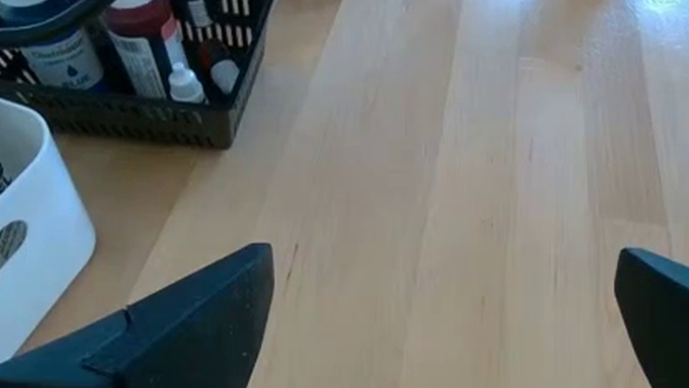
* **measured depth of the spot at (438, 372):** 25.8 centimetres
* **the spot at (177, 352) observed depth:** 7.3 centimetres
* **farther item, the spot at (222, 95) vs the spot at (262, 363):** the spot at (222, 95)
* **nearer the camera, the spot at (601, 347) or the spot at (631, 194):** the spot at (601, 347)
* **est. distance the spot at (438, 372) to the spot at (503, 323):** 4.3 centimetres
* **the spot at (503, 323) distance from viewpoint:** 27.1 centimetres
